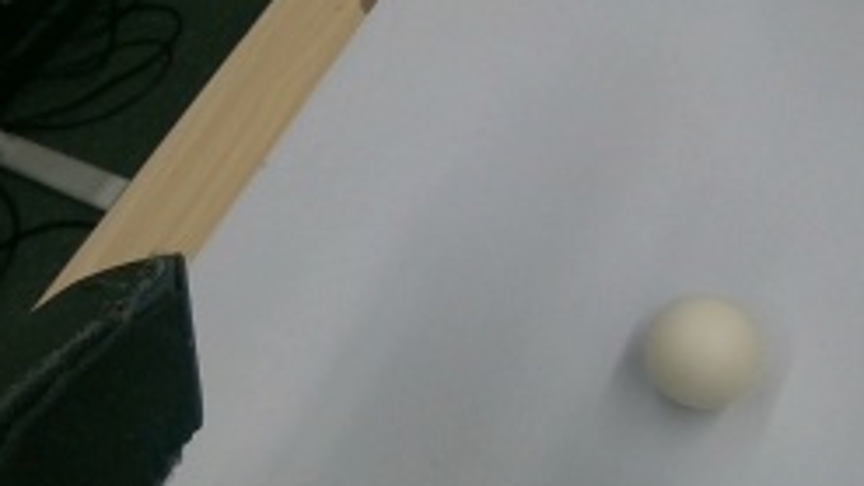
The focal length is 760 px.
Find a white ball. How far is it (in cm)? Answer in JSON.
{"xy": [704, 351], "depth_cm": 25.6}
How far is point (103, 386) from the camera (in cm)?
6.8
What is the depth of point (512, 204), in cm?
35.0
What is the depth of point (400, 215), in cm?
36.3
